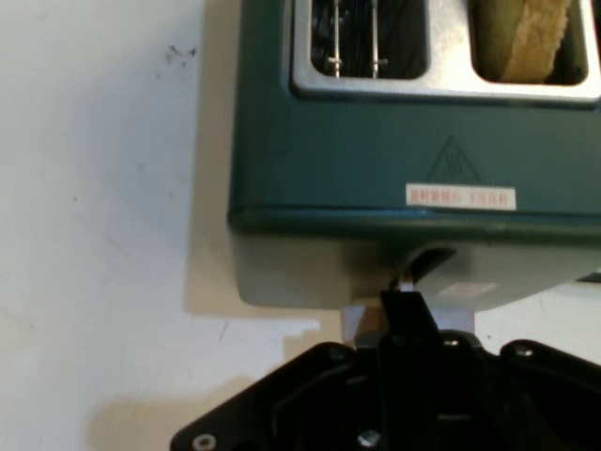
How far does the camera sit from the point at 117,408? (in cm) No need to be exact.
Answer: 29cm.
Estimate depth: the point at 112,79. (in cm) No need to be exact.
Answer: 34cm.
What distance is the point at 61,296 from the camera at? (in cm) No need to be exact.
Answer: 31cm.
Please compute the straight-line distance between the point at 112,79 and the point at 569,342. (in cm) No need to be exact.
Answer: 30cm.
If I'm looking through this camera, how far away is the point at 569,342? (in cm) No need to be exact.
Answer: 31cm.
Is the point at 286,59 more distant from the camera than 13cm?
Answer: Yes.
